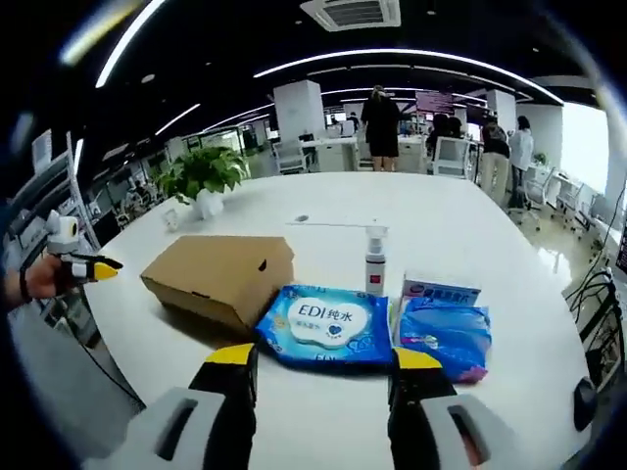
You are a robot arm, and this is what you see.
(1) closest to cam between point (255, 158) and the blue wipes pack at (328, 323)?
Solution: blue wipes pack at (328, 323)
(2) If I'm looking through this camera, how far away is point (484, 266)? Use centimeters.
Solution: 33.6
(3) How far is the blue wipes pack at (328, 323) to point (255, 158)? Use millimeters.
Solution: 5173
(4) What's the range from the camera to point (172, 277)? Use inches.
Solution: 11.3
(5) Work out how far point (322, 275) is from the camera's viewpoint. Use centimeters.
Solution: 39.2
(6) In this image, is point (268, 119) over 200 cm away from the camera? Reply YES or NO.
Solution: YES
